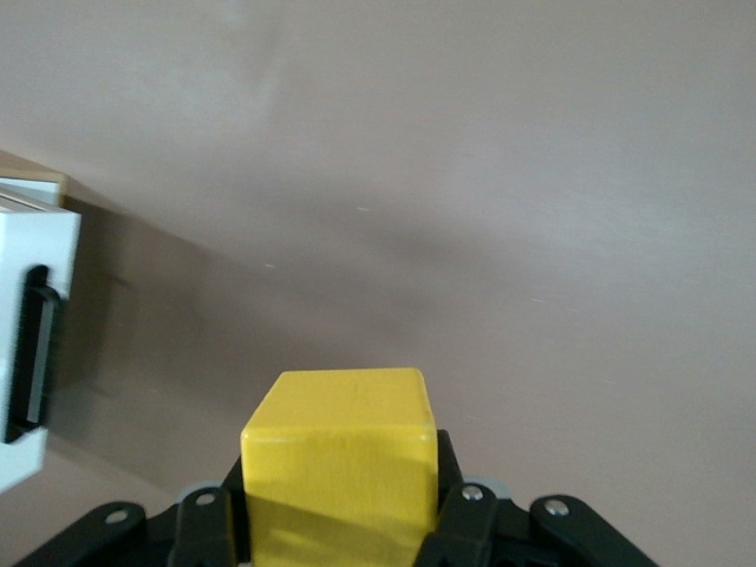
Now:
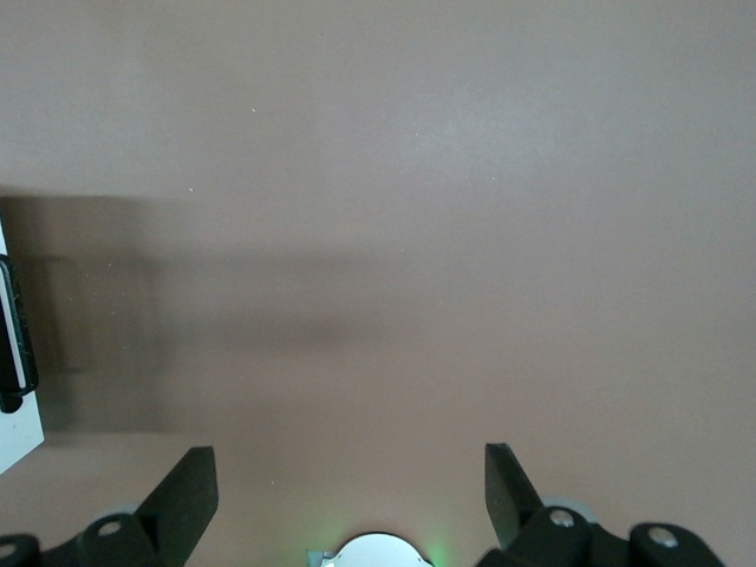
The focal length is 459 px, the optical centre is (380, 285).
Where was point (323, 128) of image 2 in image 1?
[430, 251]
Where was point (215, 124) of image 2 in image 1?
[317, 207]
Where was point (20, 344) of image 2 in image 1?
[41, 385]
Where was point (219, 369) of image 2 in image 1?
[235, 450]
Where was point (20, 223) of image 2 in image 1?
[101, 236]
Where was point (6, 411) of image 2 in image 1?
[6, 442]
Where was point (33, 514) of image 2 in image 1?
[22, 504]
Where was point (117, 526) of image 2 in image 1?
on the gripper
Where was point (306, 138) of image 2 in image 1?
[408, 256]
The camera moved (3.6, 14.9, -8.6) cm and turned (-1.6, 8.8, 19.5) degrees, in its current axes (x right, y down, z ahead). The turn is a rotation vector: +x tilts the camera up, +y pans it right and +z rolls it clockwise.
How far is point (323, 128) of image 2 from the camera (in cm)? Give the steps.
Match in image 1: (430, 251)
Lens distortion: small
Without the rotation = (430, 251) rotated by (1.6, -8.8, -19.5) degrees = (344, 236)
Disparity in y = 236 − 128 = 108 px
Pixels from centre = 236 − 285 = -49 px
Depth = (focal length × move down − pixels from centre × move ahead) ÷ disparity = (459 × 14.9 − (-49) × (-8.6)) ÷ 108 = (6839.1 − 421.4) ÷ 108 = 6417.7 ÷ 108 = 59.4 cm
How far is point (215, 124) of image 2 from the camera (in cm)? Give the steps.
Match in image 1: (317, 207)
Lens distortion: small
Without the rotation = (317, 207) rotated by (1.6, -8.8, -19.5) degrees = (218, 230)
Disparity in y = 230 − 124 = 106 px
Pixels from centre = 230 − 285 = -55 px
Depth = (focal length × move down − pixels from centre × move ahead) ÷ disparity = (459 × 14.9 − (-55) × (-8.6)) ÷ 106 = (6839.1 − 473) ÷ 106 = 6366.1 ÷ 106 = 60.1 cm
